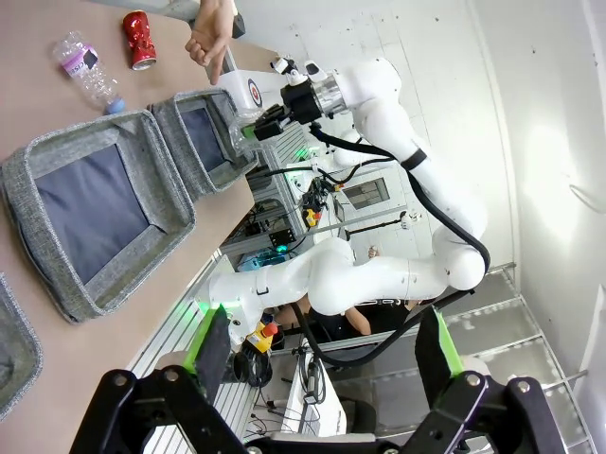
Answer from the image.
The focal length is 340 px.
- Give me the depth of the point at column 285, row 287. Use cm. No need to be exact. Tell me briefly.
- 87 cm.
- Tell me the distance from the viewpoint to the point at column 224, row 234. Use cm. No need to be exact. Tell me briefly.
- The depth is 82 cm.
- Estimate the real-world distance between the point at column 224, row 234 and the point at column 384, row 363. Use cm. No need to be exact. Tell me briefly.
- They're about 278 cm apart.
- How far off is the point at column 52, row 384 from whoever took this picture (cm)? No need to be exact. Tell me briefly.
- About 30 cm from the camera.
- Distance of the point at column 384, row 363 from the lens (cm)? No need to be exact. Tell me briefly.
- 310 cm from the camera.
